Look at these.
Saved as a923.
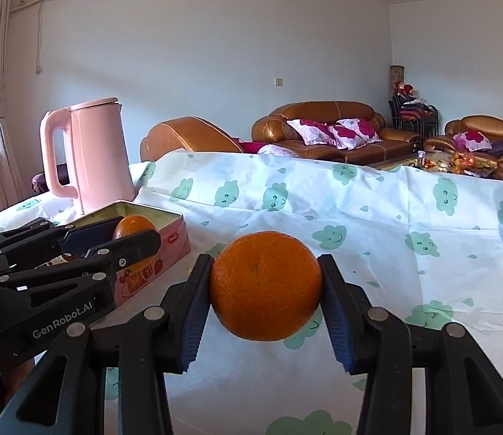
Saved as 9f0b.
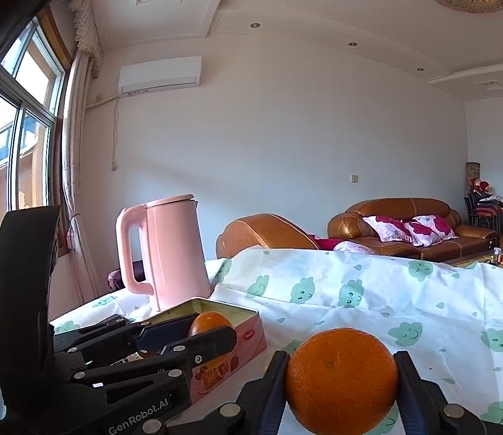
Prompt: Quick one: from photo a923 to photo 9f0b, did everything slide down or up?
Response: down

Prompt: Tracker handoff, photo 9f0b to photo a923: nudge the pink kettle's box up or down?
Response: up

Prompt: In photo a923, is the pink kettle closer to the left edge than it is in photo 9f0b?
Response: yes

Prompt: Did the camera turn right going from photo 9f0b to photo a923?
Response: yes

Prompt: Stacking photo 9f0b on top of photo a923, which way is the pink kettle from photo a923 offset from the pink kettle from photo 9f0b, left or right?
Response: left

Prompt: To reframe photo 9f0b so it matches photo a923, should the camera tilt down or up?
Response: down

